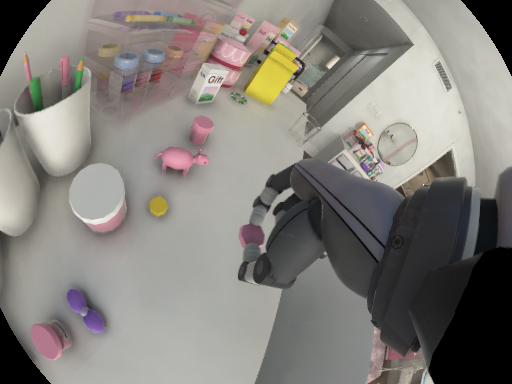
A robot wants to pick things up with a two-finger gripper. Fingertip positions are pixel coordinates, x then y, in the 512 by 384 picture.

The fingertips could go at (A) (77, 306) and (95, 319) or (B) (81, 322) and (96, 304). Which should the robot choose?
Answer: B

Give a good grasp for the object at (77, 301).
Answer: [[77, 322], [96, 298]]

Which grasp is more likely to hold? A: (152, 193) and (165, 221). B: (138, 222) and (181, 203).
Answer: A

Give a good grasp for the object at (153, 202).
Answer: [[150, 223], [164, 192]]

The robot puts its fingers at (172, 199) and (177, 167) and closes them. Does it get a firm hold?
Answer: No

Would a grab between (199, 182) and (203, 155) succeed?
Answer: Yes

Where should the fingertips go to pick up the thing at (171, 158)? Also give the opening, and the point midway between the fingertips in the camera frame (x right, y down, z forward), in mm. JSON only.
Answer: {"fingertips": [[194, 153], [195, 179]], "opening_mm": 52, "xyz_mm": [-95, -41, 248]}

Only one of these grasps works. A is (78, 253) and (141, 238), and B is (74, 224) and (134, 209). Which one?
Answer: B

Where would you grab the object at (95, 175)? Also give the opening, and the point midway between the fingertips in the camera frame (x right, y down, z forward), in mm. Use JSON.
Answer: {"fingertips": [[72, 220], [130, 186]], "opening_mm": 90, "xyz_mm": [-181, 12, 139]}

